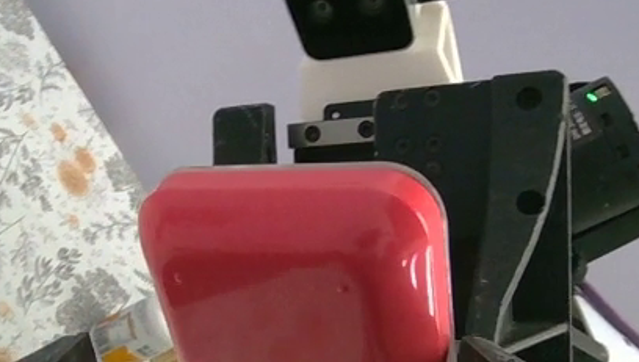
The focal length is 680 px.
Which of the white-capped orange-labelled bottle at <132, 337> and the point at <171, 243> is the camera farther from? For the white-capped orange-labelled bottle at <132, 337> versus the point at <171, 243>, the deeper object is the white-capped orange-labelled bottle at <132, 337>.
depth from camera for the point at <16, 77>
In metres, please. Relative to the camera, the point at <16, 77> sits at a depth of 0.67 m.
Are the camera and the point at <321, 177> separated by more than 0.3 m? No
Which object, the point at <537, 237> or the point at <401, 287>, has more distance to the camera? Checking the point at <537, 237> against the point at <401, 287>, the farther from the camera turns out to be the point at <537, 237>.
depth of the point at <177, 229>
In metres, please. The camera is separated from the point at <177, 229> by 0.14 m.
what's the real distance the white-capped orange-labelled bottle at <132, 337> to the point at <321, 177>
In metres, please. The real-world distance between the white-capped orange-labelled bottle at <132, 337> and the point at <321, 177> is approximately 0.47 m.
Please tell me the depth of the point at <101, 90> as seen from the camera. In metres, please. The distance from the camera to the point at <101, 90> is 0.80 m.
